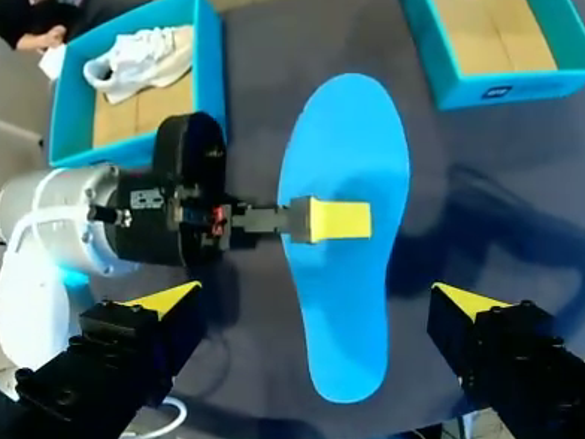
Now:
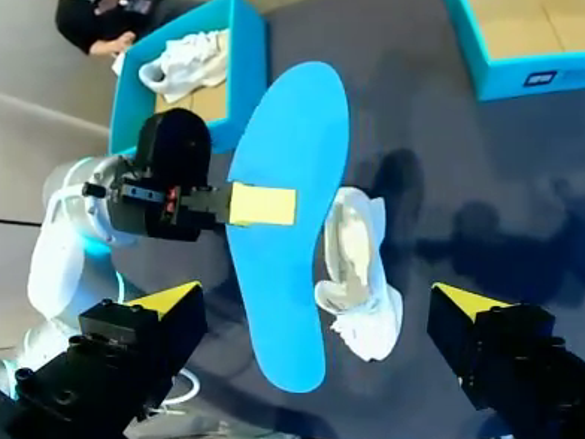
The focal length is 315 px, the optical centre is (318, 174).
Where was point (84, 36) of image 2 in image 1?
[13, 29]
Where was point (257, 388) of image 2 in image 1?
[237, 403]
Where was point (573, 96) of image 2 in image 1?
[522, 106]
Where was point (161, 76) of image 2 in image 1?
[108, 75]
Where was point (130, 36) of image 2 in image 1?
[61, 30]
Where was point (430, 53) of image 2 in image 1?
[392, 62]
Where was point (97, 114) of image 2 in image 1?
[20, 116]
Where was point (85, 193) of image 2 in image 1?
[92, 217]
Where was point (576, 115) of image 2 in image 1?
[524, 124]
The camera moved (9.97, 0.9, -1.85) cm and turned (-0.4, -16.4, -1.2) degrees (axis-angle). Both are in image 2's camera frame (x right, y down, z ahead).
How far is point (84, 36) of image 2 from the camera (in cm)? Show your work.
Match in image 1: (13, 29)
Lens distortion: too large to triangulate
Depth ≈ 115.7 cm
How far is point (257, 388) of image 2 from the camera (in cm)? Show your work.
Match in image 1: (237, 403)
Lens distortion: too large to triangulate
Depth ≈ 55.6 cm
